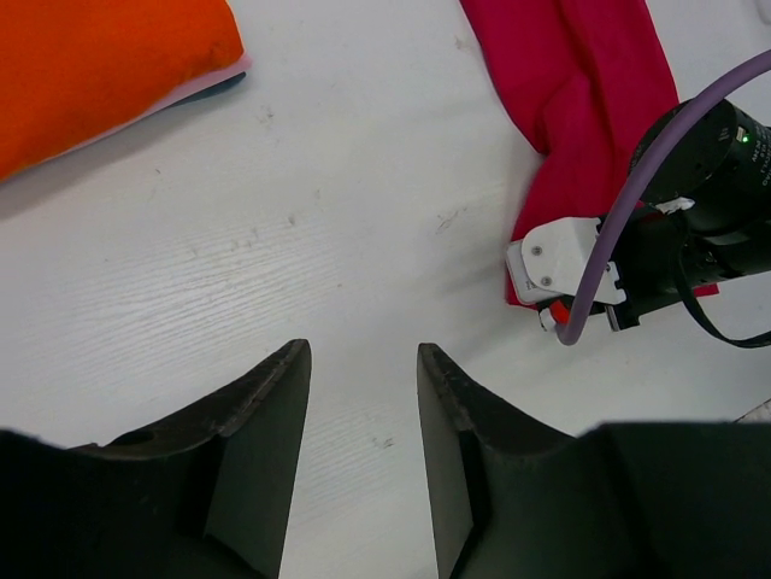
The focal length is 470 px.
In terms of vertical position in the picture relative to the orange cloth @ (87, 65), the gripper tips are further down.
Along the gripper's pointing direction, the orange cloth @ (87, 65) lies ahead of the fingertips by 190 mm.
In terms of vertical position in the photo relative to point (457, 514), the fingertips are further up.
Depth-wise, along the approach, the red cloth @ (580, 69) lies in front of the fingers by 377 mm.
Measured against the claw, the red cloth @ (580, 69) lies right.
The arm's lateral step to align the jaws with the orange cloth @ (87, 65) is 164 mm left.
